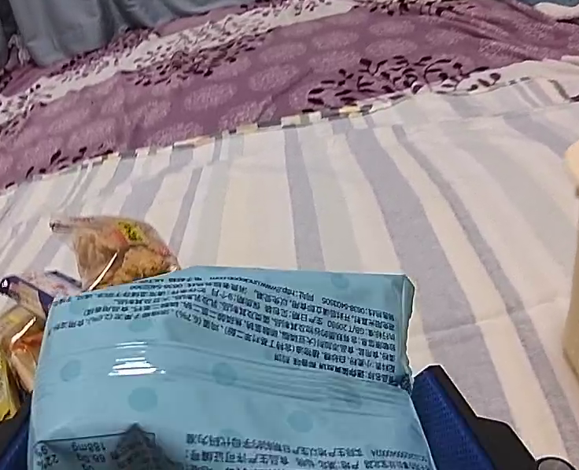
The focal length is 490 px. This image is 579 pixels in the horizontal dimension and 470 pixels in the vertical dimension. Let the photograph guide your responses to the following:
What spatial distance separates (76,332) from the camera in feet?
0.29

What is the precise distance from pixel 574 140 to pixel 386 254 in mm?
231

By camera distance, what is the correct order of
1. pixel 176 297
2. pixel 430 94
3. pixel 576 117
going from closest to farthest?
pixel 176 297 → pixel 576 117 → pixel 430 94

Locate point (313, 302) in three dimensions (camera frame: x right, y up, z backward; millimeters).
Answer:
(5, -15, -107)

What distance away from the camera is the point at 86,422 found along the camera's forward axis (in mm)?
73

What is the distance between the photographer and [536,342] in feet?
0.73

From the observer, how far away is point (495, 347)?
229 mm

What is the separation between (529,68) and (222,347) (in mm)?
753

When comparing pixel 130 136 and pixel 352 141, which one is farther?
pixel 130 136

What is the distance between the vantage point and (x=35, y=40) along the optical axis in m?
1.31

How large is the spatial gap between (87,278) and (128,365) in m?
0.24

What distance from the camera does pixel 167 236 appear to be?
1.253ft

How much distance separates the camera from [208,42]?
109.2cm

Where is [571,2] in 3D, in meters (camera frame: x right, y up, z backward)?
(0.629, 0.504, -0.842)

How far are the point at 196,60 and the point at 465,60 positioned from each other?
1.848 feet

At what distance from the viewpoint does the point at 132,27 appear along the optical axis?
1.38 metres

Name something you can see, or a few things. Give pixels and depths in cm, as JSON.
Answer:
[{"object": "bed", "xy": [324, 211], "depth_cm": 36.3}]
